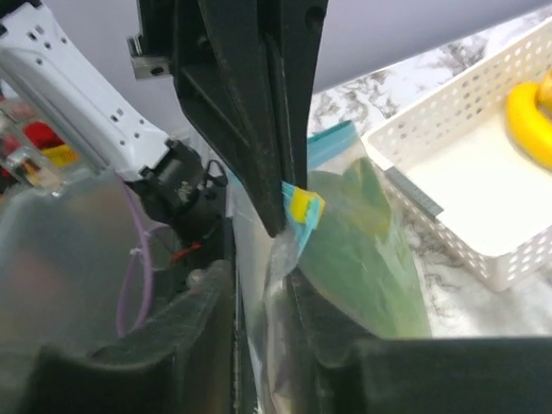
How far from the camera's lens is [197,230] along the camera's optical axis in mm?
566

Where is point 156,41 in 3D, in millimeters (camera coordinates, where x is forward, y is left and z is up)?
(179, 51, 71)

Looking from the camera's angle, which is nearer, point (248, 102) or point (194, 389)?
point (194, 389)

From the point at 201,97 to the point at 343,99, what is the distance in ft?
1.727

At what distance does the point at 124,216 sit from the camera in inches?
27.63

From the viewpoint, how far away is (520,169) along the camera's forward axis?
0.462m

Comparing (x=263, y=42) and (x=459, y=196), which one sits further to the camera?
(x=459, y=196)

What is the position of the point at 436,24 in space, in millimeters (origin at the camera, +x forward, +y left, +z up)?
(697, -269, 304)

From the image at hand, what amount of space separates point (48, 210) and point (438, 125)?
0.725 metres

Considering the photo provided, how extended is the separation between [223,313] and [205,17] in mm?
90

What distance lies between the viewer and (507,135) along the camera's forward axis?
19.56 inches

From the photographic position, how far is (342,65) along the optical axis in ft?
2.423

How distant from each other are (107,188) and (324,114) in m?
0.424

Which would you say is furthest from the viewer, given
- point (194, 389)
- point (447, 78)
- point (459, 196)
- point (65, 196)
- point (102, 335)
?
point (65, 196)

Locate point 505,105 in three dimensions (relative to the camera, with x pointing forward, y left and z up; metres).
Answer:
(0.524, -0.289, 0.128)

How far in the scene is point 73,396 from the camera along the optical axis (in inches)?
1.38

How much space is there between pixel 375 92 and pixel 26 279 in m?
0.654

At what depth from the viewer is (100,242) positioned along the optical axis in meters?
0.680

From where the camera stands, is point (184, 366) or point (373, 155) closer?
point (184, 366)

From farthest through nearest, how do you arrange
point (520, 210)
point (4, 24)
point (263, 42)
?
point (520, 210), point (4, 24), point (263, 42)

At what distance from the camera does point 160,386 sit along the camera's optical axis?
0.161 ft

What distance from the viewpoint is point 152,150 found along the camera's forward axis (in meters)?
0.480

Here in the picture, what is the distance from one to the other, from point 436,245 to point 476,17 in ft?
1.514
